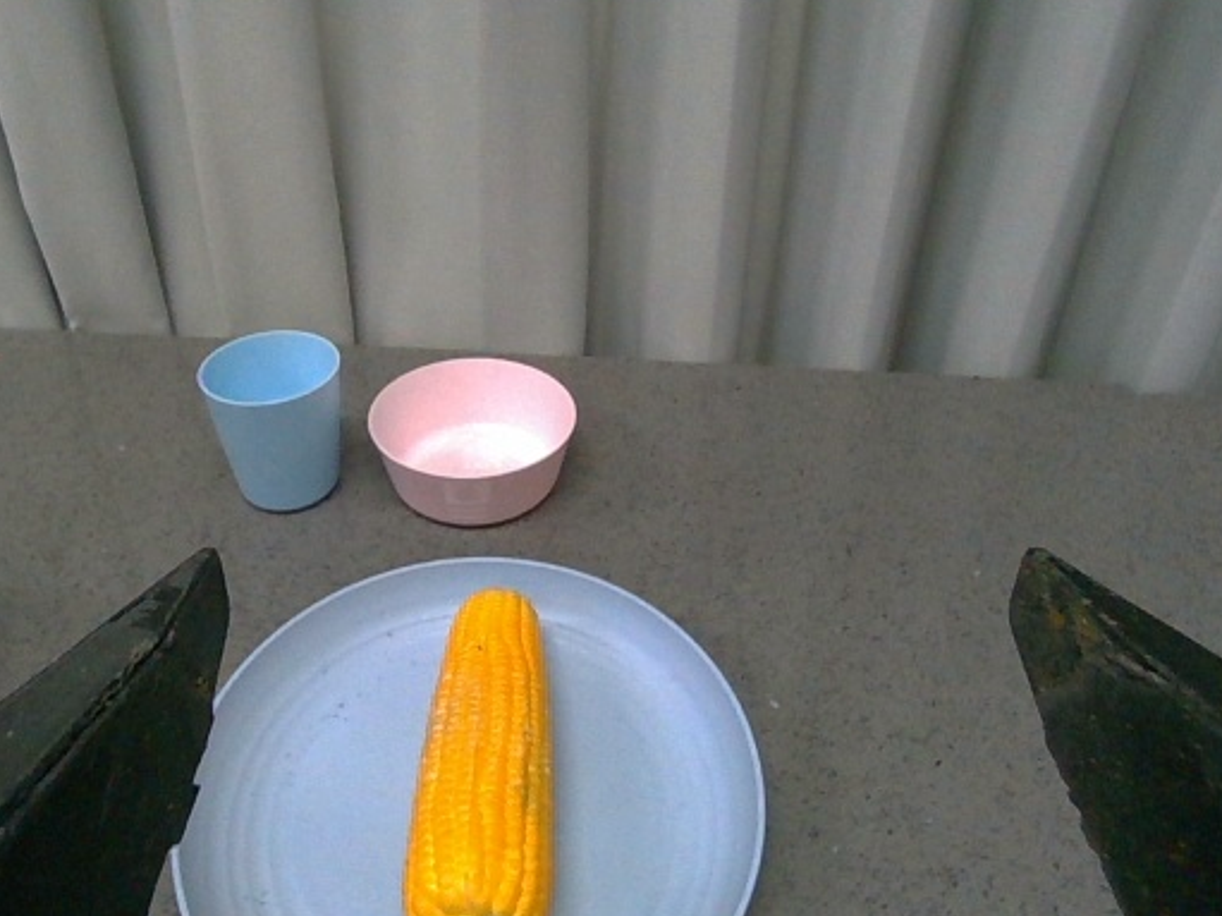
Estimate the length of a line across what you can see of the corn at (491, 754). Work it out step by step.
Real size ≈ 4.8 cm
Edges: (424, 754), (551, 754)
Size in pixels = 551 - 424 = 127 px
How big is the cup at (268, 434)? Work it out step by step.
Real size ≈ 10.4 cm
Edges: (266, 333), (271, 510)
Size in pixels = sqrt((271 - 266)^2 + (510 - 333)^2) = 177 px
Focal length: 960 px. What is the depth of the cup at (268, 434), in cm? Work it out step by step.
Depth = focal length * real size / size in pixels = 960 * 10.4 / 177 = 56.4 cm
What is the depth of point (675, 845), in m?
0.36
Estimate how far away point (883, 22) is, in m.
0.58
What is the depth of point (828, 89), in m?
0.62
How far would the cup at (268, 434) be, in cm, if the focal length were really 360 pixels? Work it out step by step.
Depth = focal length * real size / size in pixels = 360 * 10.4 / 177 = 21.2 cm
